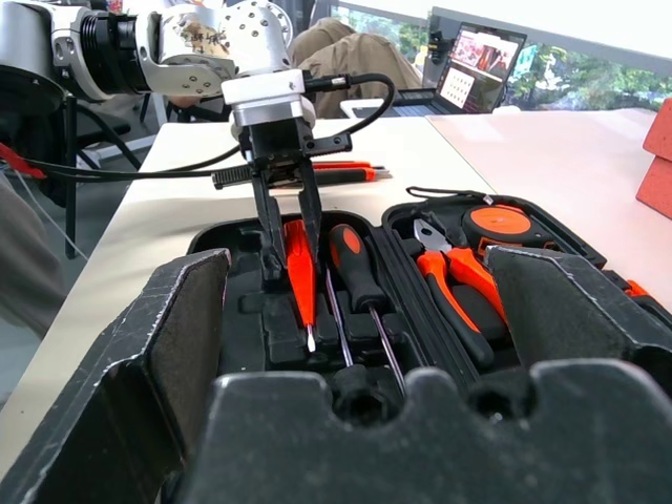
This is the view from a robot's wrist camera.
distance camera to the tape measure near [499, 223] (cm): 32.8
depth at the spot at [593, 369] (cm): 5.0
the spot at [369, 290] depth from viewpoint (cm): 26.6
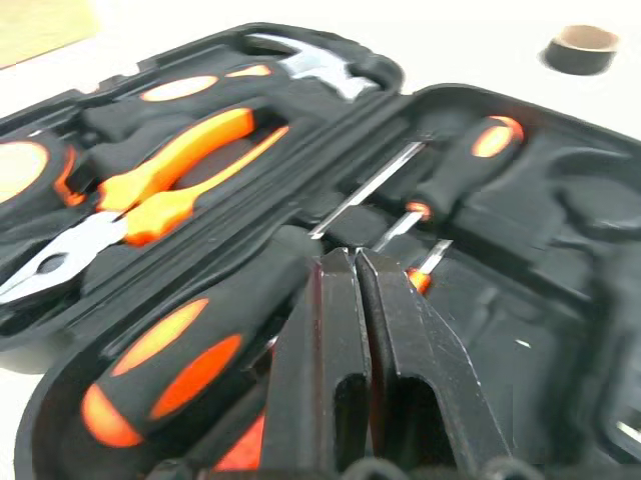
distance camera to the big screwdriver handle near [190, 349] (cm): 11.6
depth at the spot at [323, 331] (cm): 6.4
the spot at [384, 365] depth from viewpoint (cm): 6.1
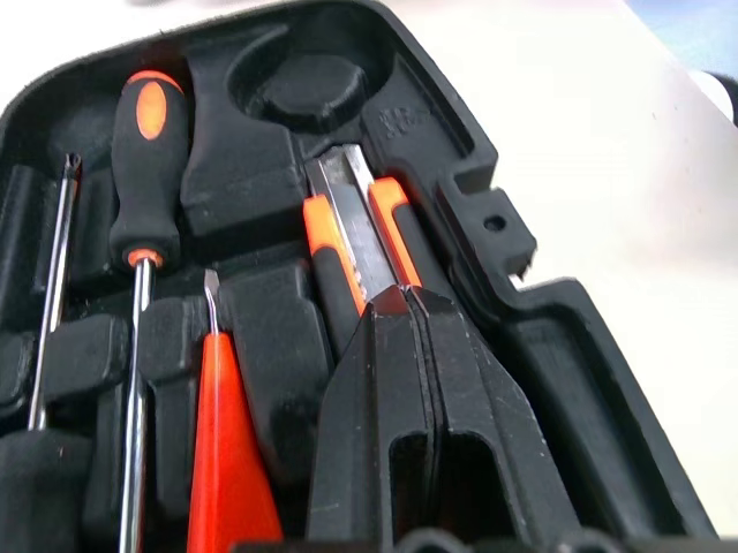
distance camera to the orange-and-silver knife near [359, 230] (cm): 12.3
depth at the spot at [210, 324] (cm): 11.3
the spot at [390, 44] depth from viewpoint (cm): 15.5
